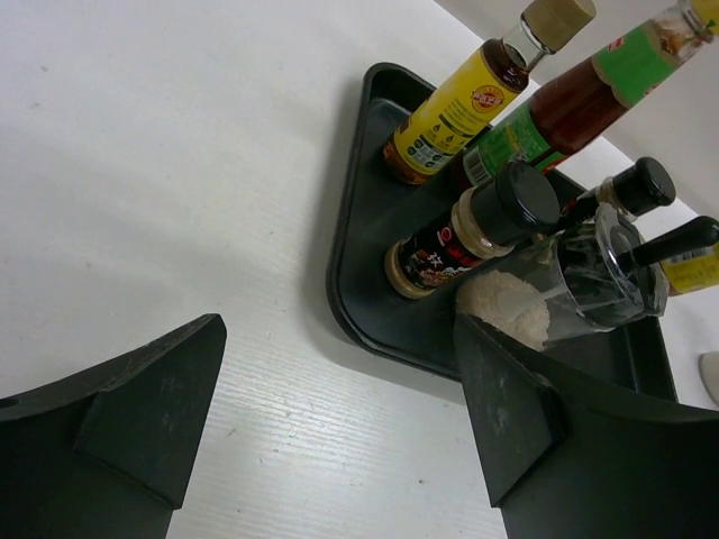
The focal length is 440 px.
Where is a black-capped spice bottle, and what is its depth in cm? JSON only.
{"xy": [490, 219], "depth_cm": 21.8}
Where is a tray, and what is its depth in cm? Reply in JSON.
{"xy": [398, 328], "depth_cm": 27.5}
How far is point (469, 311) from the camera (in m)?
0.294
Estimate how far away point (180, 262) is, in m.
0.220
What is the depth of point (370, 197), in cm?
30.7
